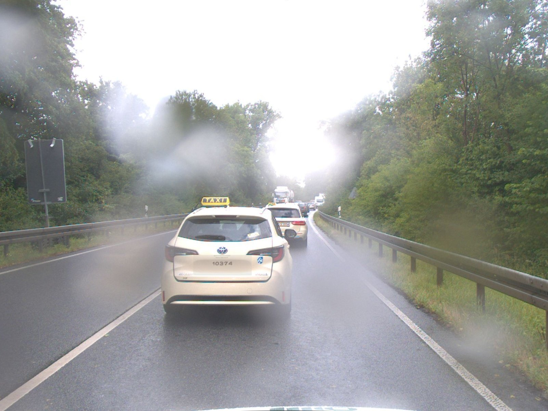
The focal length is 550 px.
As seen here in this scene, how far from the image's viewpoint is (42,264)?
1352cm

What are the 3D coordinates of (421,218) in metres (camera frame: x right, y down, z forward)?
(5.87, 0.50, 22.00)

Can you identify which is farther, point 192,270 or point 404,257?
point 404,257

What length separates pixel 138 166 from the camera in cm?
3888

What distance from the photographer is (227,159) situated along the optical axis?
6299cm

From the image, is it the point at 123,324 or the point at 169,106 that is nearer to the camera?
the point at 123,324

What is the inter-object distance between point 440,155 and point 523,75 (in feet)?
25.1

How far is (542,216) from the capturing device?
42.1 feet

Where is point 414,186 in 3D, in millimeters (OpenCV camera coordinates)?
(5912, -770, 23181)

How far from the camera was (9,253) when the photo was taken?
15336 millimetres

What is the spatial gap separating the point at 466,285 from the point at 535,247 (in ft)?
16.9

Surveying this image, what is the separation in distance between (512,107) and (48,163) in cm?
1431

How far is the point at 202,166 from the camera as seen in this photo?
59.1 m

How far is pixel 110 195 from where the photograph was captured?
100 feet

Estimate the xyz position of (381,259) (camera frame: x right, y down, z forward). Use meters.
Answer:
(2.76, 1.32, 14.12)

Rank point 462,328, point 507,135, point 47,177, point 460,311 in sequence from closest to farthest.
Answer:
point 462,328, point 460,311, point 507,135, point 47,177

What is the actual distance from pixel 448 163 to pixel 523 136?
4.27m

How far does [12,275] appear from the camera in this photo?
1144cm

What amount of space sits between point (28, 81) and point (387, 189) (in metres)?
18.5

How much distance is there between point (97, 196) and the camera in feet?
96.6

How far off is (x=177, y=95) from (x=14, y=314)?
56380mm

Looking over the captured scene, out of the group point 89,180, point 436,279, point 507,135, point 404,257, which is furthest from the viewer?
point 89,180

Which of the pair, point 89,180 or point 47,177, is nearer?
point 47,177
